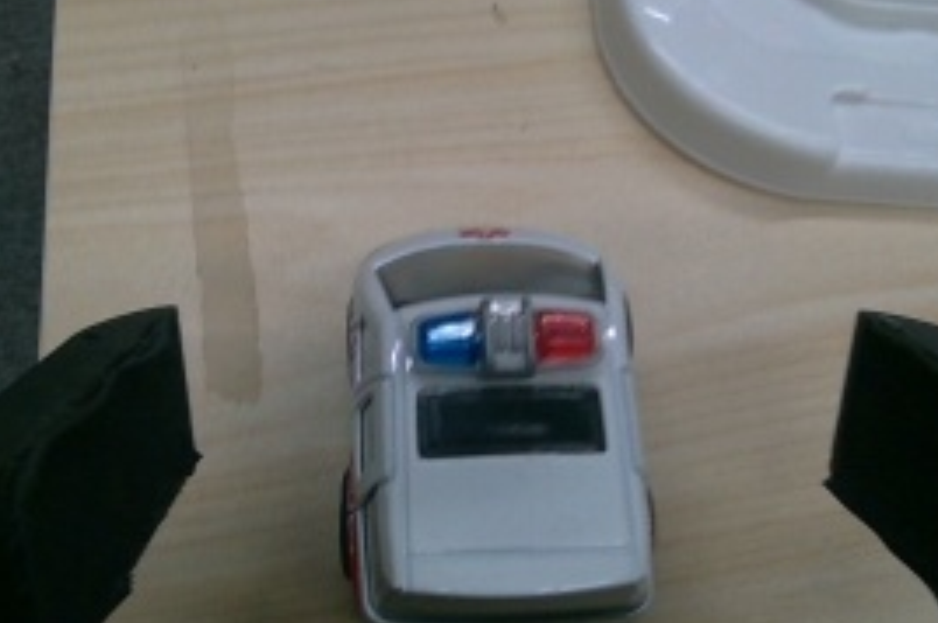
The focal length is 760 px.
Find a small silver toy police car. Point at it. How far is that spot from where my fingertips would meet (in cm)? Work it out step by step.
Where the fingertips would meet: at (513, 351), depth ≈ 11.2 cm
Small silver toy police car: at (498, 449), depth ≈ 8.5 cm
Forward = object depth − fingertip depth = 8.5 − 11.2 = -2.7 cm
Right of the fingertips ≈ -0.4 cm
Down from the fingertips ≈ 0.9 cm
Straight-line distance = √(forward² + right² + down²) = √((-2.7)² + (-0.4)² + 0.9²) = 2.9 cm
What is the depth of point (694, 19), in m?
0.143
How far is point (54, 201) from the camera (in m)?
0.139
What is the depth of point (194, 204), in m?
0.140
